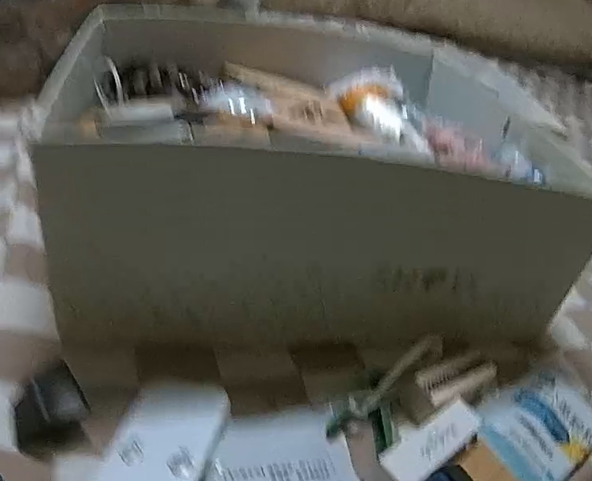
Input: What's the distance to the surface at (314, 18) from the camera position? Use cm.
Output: 100.0 cm
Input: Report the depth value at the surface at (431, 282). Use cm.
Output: 24.6 cm
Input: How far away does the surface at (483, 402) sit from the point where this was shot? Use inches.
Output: 9.8 in
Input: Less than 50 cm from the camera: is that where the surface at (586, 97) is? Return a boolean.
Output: False
